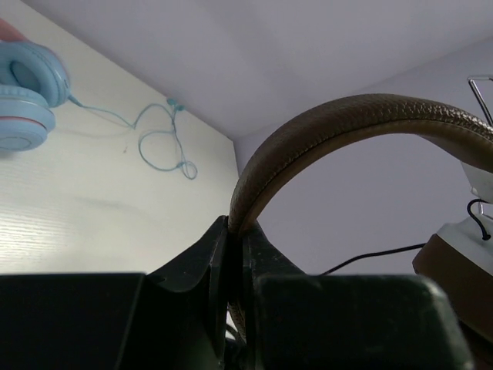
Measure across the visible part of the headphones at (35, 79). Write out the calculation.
Physical span ≈ 13.1 cm
Edges: (35, 43), (35, 147)
Span in pixels = 147 − 43 = 104 px
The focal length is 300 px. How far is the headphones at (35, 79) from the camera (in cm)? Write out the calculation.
Distance = focal length × physical span ÷ span in pixels = 300 × 13.1 ÷ 104 = 37.8 cm
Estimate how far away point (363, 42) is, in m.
0.676
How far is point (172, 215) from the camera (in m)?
0.623
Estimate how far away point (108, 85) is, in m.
0.561
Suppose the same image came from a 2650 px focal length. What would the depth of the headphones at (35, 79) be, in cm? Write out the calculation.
Distance = focal length × physical span ÷ span in pixels = 2650 × 13.1 ÷ 104 = 333.8 cm
